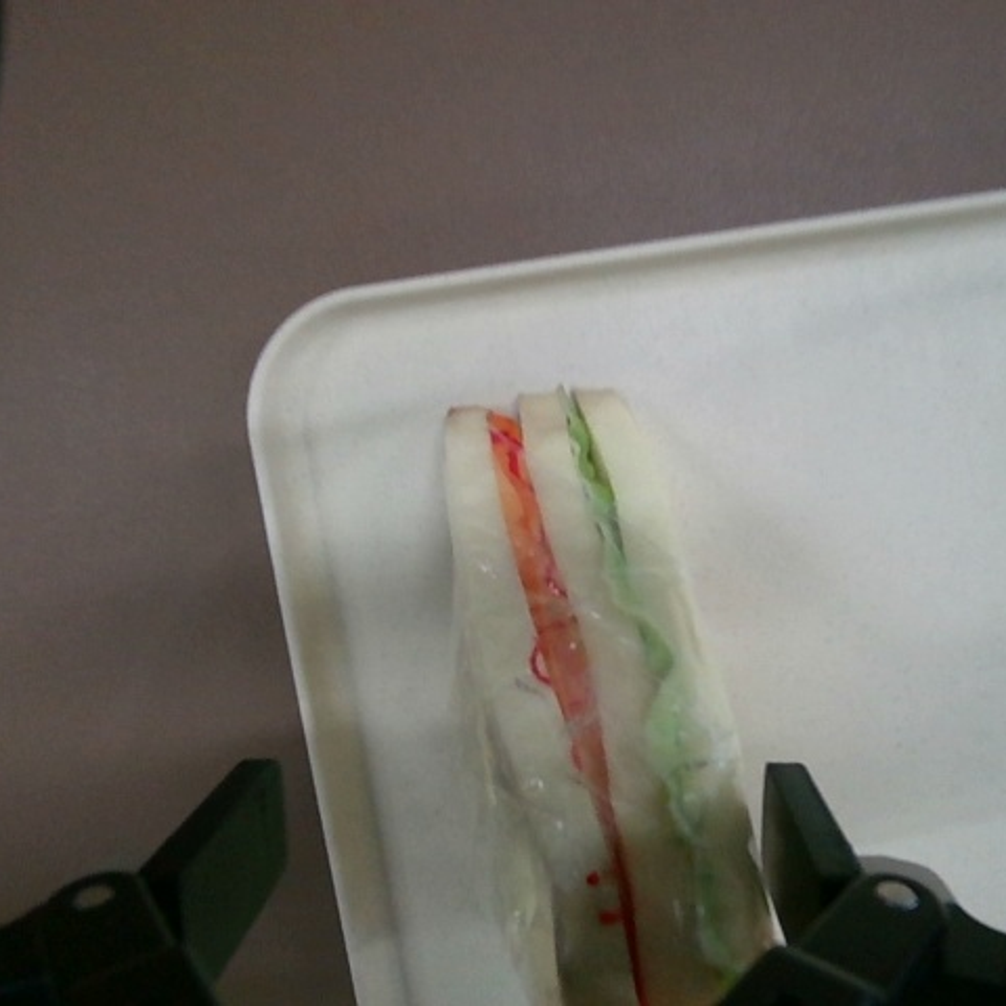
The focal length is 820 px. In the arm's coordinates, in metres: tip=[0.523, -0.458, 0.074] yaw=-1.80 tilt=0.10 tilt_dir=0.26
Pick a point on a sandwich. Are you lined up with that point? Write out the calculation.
Sandwich: pixel (587, 736)
Going straight down, the gripper lands at: (530, 774)
Error right in the picture ~ 0.012 m
Error up in the picture ~ 0.013 m
Picture right, in the arm's axes = (cos(yaw), sin(yaw)) = (cos(-1.80), sin(-1.80)) = (-0.227, -0.974)
Picture up, in the arm's axes = (-sin(yaw), cos(yaw)) = (0.974, -0.227)
Move = error right * picture right + error up * picture up = 0.012 * (-0.227, -0.974) + 0.013 * (0.974, -0.227) = (0.010, -0.015) m
Goal = tip + move = (0.523, -0.458) + (0.010, -0.015) = (0.533, -0.473) m
Length of the move = sqrt(0.010**2 + (-0.015)**2) = 0.018 m
Lined up (within 0.02 m)? 0.018 < 0.02, so yes
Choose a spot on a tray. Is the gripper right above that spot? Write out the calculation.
Tray: pixel (1004, 464)
Going straight down, the gripper lands at: (530, 774)
Error right in the picture ~ 0.121 m
Error up in the picture ~ 0.060 m
Picture right, in the arm's axes = (cos(yaw), sin(yaw)) = (cos(-1.80), sin(-1.80)) = (-0.227, -0.974)
Picture up, in the arm's axes = (-sin(yaw), cos(yaw)) = (0.974, -0.227)
Move = error right * picture right + error up * picture up = 0.121 * (-0.227, -0.974) + 0.060 * (0.974, -0.227) = (0.031, -0.131) m
Goal = tip + move = (0.523, -0.458) + (0.031, -0.131) = (0.554, -0.589) m
Length of the move = sqrt(0.031**2 + (-0.131)**2) = 0.135 m
Lined up (within 0.02 m)? 0.135 >= 0.02, so no
